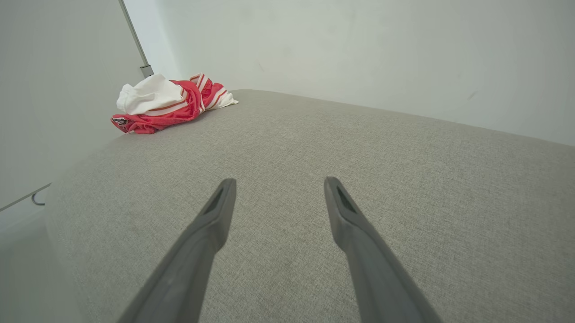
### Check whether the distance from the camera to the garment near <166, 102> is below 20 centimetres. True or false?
False.

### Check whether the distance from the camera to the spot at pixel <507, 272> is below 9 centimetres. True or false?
False.

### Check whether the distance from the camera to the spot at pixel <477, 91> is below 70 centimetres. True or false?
True.

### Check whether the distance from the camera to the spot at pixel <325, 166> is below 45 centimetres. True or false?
True.

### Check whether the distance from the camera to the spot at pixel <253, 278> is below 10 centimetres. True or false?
False.

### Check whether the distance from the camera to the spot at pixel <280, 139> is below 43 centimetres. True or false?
True.

